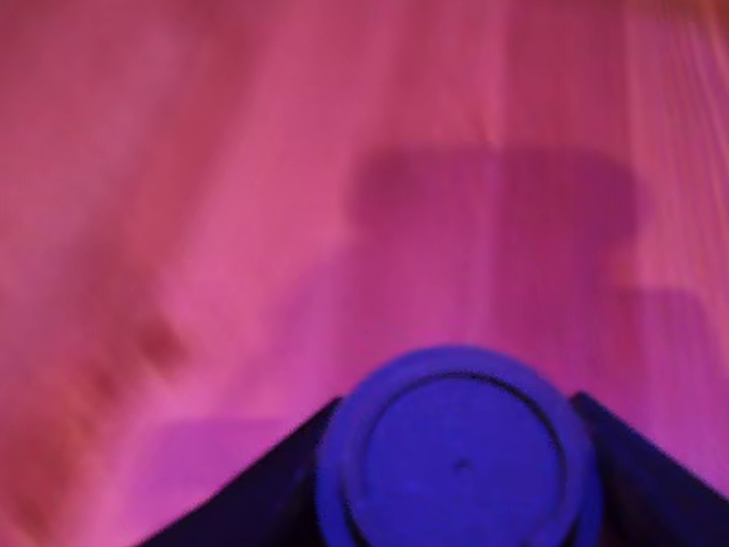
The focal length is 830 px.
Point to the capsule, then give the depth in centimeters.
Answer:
(455,486), 10.0 centimeters

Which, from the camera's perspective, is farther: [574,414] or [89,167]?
[89,167]

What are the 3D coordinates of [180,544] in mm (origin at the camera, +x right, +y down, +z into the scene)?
(-18, 27, 88)

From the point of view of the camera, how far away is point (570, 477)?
9.8cm

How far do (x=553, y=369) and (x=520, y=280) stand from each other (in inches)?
1.23

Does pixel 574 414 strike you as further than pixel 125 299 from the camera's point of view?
No

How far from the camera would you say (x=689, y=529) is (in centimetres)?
8.4

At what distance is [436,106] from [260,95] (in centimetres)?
6.5

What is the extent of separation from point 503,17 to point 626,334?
0.152m

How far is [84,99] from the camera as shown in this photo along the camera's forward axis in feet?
1.022

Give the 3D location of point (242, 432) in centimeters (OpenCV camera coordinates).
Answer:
(-3.1, 4.1, 22.2)

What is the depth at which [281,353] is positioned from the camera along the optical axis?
23.6 centimetres

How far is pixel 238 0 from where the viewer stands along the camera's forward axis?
13.49 inches

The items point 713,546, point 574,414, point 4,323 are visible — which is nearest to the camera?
point 713,546

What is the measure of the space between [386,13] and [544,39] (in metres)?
0.064

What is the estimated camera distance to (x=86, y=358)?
9.49 inches

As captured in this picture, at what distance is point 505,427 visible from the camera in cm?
10.5

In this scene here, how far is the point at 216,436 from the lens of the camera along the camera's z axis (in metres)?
0.222
